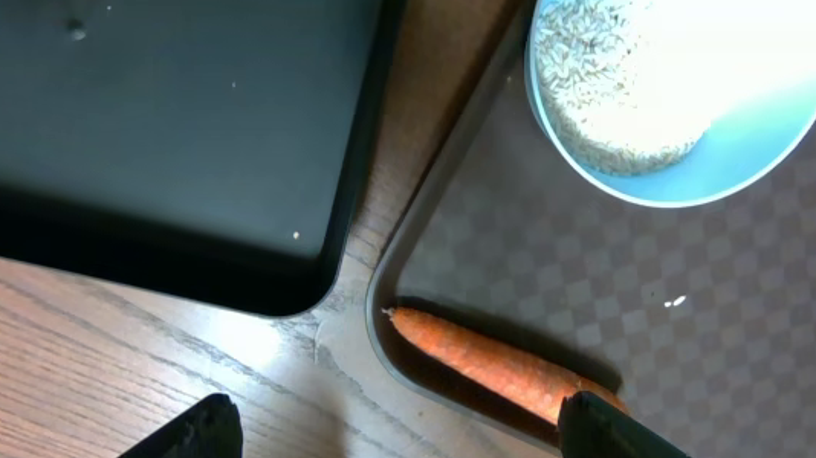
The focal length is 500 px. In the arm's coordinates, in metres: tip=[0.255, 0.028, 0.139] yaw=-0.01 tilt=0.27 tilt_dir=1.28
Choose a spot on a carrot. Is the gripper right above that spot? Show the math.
Carrot: pixel (492, 368)
Where the gripper would land: (371, 251)
Error right in the picture ≈ 0.057 m
Error up in the picture ≈ -0.053 m
Picture right, in the arm's axes = (cos(yaw), sin(yaw)) = (cos(-0.01), sin(-0.01)) = (1.000, -0.010)
Picture up, in the arm's axes = (-sin(yaw), cos(yaw)) = (0.010, 1.000)
Move = error right * picture right + error up * picture up = 0.057 * (1.000, -0.010) + (-0.053) * (0.010, 1.000) = (0.056, -0.054) m
Goal = tip + move = (0.255, 0.028) + (0.056, -0.054) = (0.311, -0.026) m
Distance to move = sqrt(0.056^2 + (-0.054)^2) = 0.078 m
Lined up (within 0.02 m)? 0.078 >= 0.02, so no
